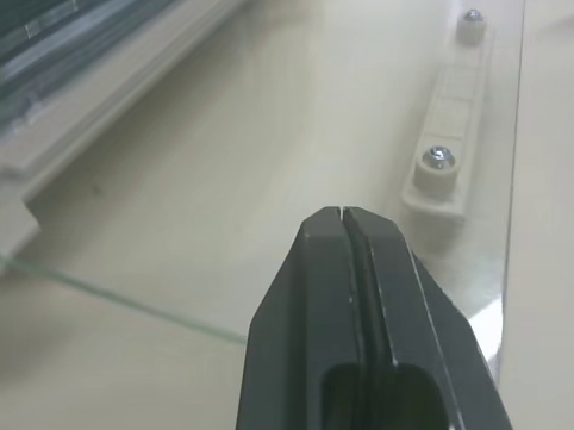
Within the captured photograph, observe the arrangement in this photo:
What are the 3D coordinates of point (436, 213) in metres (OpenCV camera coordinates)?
(0.050, 0.000, 0.155)

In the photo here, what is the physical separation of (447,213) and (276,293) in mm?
99

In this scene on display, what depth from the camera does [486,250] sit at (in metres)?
0.146

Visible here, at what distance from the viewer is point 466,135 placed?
0.583 feet

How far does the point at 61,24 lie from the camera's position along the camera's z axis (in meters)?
0.214

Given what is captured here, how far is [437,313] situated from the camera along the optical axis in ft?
0.214

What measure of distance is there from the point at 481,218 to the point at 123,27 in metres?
0.171

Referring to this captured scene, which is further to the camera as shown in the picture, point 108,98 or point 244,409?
point 108,98

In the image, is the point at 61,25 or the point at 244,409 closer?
the point at 244,409

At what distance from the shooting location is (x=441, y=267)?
143mm

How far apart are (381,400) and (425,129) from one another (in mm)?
139

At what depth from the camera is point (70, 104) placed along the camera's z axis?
0.541 ft

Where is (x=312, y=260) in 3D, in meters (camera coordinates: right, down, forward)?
(0.004, 0.007, 0.073)

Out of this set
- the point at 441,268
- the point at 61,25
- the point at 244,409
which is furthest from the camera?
the point at 61,25

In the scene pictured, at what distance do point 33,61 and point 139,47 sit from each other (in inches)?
1.71

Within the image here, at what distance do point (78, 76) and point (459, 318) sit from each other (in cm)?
16.8

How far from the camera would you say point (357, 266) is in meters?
0.073

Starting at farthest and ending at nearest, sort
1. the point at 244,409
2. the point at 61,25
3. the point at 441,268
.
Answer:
the point at 61,25 > the point at 441,268 > the point at 244,409

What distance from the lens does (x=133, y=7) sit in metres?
0.222

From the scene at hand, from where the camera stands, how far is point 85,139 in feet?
0.524

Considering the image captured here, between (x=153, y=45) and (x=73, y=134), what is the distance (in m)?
0.059

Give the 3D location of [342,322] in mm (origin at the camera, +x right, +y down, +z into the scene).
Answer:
(7, 14, 63)
